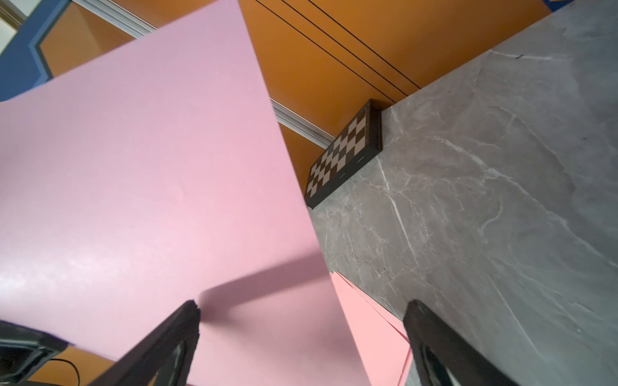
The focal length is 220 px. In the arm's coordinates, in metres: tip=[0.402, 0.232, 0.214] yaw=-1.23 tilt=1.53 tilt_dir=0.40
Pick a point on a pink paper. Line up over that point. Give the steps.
Pink paper: at (153, 211)
Spot straight below the gripper: (309, 314)
Offset right in the picture ≈ 0.002 m
Offset up in the picture ≈ 0.016 m
Picture right, in the arm's axes = (cos(yaw), sin(yaw)) = (cos(-1.23), sin(-1.23)) = (0.334, -0.942)
Picture up, in the arm's axes = (-sin(yaw), cos(yaw)) = (0.942, 0.334)
Move = offset right * picture right + offset up * picture up = 0.002 * (0.334, -0.942) + 0.016 * (0.942, 0.334) = (0.016, 0.003) m
Target = tip + move = (0.402, 0.232) + (0.016, 0.003) = (0.418, 0.235) m
Distance to move = sqrt(0.016^2 + 0.003^2) = 0.016 m
Lined up to begin with (within 0.02 m)? 0.016 < 0.02, so yes
